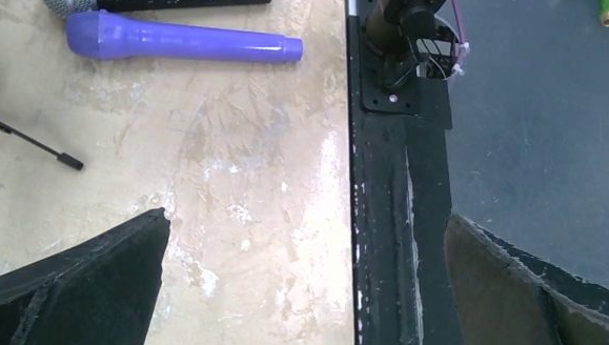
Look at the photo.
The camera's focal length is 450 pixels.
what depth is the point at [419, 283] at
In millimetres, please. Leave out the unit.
463
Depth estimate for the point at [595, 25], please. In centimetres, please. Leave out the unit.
63.0
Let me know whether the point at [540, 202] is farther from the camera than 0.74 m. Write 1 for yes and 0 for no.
0
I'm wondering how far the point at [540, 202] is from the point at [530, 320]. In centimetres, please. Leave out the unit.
49.8
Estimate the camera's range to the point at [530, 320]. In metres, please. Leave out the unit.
0.085
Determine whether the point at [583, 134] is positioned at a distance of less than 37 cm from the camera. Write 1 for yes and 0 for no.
0
